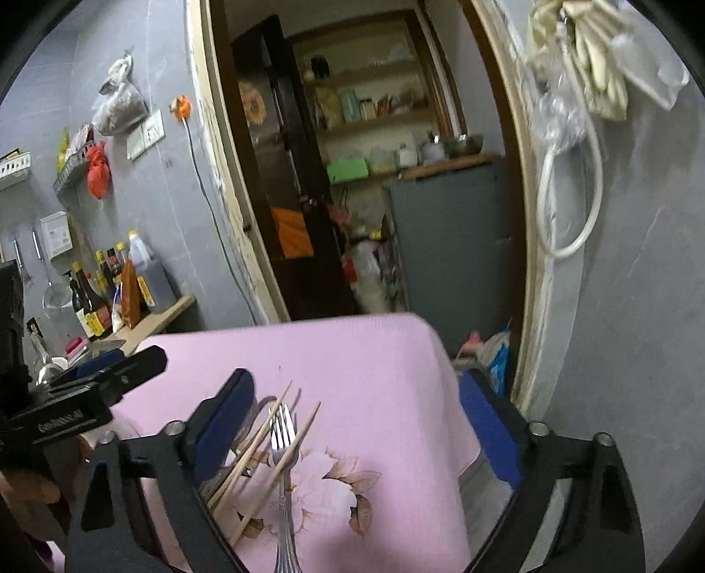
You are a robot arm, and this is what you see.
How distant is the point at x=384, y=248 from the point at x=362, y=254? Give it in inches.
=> 5.6 in
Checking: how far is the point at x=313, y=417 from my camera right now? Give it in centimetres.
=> 24.2 cm
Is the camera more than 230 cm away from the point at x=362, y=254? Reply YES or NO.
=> NO
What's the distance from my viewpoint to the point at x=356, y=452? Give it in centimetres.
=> 19.5 cm
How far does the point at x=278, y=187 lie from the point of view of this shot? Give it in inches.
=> 51.1 in
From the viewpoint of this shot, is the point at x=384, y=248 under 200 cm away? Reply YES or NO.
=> YES
